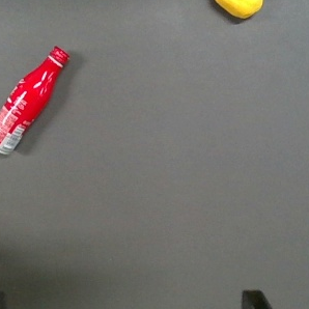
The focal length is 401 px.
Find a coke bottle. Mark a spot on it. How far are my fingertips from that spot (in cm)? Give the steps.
Where the fingertips would meet: pixel (119, 298), depth ~ 15.5 cm
Coke bottle: pixel (25, 104), depth ~ 61.3 cm
Forward = object depth - fingertip depth = 61.3 - 15.5 = 45.8 cm
Right of the fingertips ~ -17.3 cm
Down from the fingertips ~ -14.1 cm
Distance = sqrt(forward**2 + right**2 + down**2) = sqrt(45.8**2 + (-17.3)**2 + (-14.1)**2) = 50.9 cm
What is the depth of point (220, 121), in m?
0.66
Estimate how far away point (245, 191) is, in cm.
67.7
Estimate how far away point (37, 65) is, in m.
0.65
